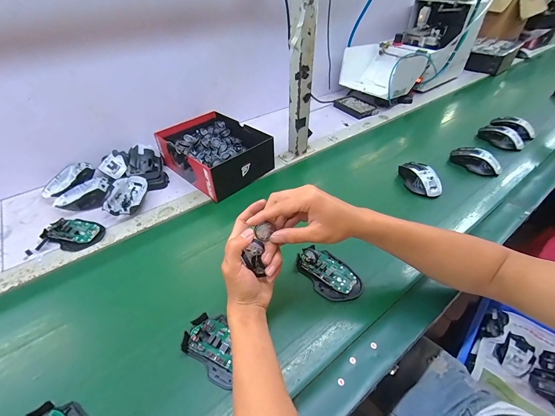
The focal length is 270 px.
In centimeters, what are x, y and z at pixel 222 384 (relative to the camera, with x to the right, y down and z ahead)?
(-7.0, 22.5, 34.9)

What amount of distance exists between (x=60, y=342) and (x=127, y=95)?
61.3 cm

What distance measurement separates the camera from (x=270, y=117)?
0.89 meters

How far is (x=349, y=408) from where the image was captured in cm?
33.3

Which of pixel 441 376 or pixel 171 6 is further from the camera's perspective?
pixel 171 6

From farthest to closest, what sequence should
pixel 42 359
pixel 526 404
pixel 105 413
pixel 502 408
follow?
pixel 526 404 → pixel 502 408 → pixel 42 359 → pixel 105 413

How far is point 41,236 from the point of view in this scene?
1.720 feet

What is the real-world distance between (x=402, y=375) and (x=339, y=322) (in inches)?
10.14

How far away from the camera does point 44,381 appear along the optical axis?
0.35 meters

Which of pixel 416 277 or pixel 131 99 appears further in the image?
pixel 131 99

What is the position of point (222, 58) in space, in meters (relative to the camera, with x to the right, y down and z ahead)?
(-0.156, -0.422, 0.776)

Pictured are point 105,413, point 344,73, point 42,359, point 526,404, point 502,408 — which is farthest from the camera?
point 344,73

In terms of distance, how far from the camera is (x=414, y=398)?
47.6cm

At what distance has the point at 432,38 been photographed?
3.203 ft

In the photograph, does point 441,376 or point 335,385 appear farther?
point 441,376

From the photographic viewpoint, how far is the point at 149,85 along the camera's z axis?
75.6cm

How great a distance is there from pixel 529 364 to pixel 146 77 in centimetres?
122.1

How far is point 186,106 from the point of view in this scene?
0.83 metres

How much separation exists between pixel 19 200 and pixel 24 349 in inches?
15.31

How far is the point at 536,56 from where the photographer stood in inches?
58.85

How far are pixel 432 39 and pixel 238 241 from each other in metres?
1.09

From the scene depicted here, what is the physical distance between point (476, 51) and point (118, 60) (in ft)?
4.58

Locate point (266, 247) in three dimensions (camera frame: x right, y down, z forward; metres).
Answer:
(-0.014, 0.050, 0.348)
